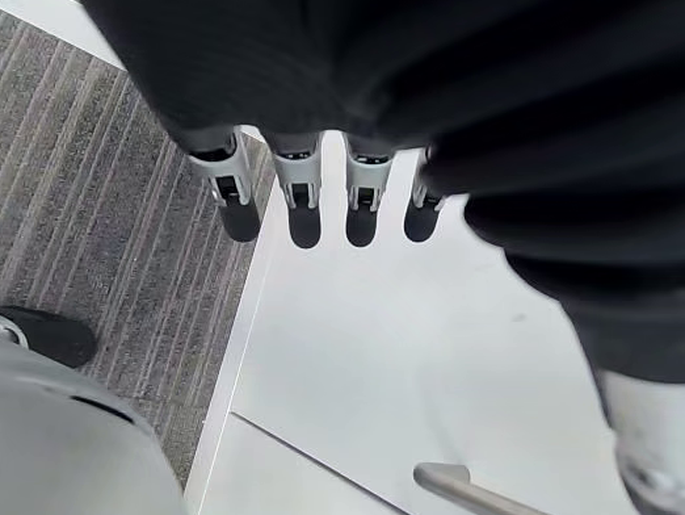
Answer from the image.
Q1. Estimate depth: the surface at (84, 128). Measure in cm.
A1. 55.1 cm

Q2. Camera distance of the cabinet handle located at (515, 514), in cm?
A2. 15.1 cm

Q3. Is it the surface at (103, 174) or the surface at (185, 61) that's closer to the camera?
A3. the surface at (185, 61)

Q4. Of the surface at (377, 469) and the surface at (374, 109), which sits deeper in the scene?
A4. the surface at (377, 469)

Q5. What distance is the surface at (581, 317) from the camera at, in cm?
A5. 6.8 cm

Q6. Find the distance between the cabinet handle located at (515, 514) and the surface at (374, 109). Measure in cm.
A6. 16.3 cm

